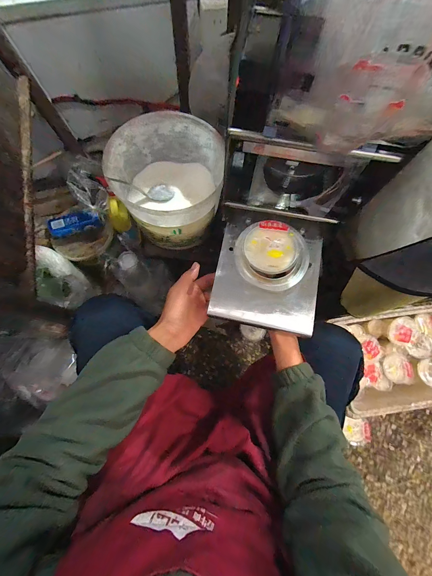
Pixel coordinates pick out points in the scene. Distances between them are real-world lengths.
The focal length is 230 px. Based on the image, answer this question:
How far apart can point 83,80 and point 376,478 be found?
1540 mm

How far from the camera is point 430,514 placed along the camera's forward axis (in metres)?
0.794

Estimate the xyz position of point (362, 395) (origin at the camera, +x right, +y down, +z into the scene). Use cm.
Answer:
(45.9, 33.6, 73.4)

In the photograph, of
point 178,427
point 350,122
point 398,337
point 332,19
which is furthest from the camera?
point 398,337

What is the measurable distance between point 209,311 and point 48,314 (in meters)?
0.621

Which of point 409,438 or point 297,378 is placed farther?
point 409,438

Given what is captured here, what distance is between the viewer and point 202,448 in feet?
1.368

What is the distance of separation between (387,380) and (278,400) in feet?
1.910

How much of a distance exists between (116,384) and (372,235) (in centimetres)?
61.7

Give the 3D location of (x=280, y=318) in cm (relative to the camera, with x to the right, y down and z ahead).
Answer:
(10.9, 5.1, 39.4)

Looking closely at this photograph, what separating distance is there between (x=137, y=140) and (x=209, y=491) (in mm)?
620

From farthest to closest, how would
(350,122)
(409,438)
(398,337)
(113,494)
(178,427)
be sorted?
(409,438)
(398,337)
(178,427)
(113,494)
(350,122)

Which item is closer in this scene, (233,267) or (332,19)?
(332,19)

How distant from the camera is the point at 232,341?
2.987 feet

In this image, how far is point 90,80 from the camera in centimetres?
64.3

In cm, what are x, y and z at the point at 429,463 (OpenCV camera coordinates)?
(75.8, 62.4, 83.1)

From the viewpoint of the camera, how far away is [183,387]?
1.511 ft

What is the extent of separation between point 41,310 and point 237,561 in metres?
0.765

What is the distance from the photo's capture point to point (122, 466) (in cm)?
38.0

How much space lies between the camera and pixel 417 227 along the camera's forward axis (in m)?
0.488

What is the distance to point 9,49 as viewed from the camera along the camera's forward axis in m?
0.510

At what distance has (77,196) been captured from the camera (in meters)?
0.733

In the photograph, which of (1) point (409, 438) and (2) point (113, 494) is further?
(1) point (409, 438)
